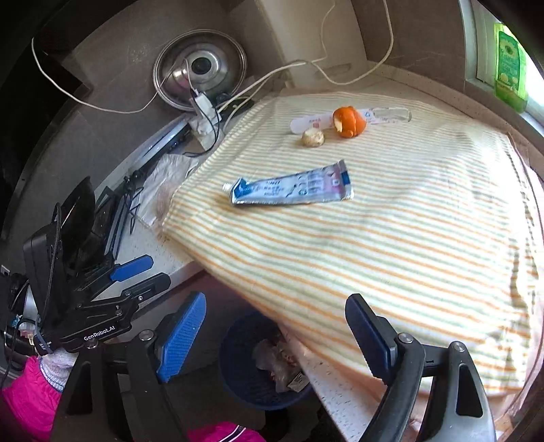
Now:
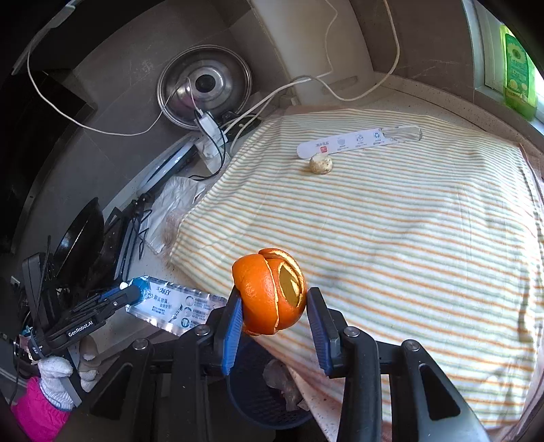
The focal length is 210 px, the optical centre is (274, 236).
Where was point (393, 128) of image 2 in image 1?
[384, 109]
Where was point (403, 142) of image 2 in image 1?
[393, 122]
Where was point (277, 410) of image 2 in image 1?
[268, 392]
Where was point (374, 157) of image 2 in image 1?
[364, 133]
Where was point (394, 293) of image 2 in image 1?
[386, 251]
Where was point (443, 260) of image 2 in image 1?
[433, 223]
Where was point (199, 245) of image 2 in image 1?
[192, 212]
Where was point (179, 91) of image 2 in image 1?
[175, 72]
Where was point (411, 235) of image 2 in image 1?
[401, 200]
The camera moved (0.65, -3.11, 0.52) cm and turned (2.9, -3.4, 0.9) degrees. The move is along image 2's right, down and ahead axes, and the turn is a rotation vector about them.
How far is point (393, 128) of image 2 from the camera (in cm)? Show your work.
Match in image 1: (384, 109)
Lens distortion: too large to triangulate
Depth by eye ≈ 27.1 cm
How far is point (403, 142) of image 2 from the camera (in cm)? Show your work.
Match in image 1: (393, 122)
Lens distortion: too large to triangulate
Depth by eye ≈ 27.3 cm
